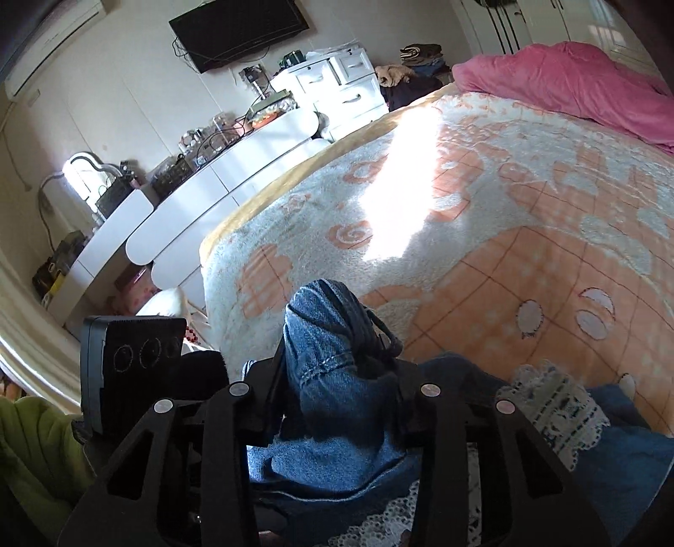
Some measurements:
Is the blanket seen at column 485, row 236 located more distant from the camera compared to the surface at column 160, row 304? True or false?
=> False.
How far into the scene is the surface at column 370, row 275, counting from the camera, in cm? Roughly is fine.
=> 27 cm.
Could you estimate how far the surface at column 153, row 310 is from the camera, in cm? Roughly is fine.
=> 58 cm.
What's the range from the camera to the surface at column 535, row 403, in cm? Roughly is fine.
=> 11 cm.
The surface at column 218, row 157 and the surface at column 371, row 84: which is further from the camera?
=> The surface at column 371, row 84.
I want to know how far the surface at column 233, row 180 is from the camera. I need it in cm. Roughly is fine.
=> 112 cm.
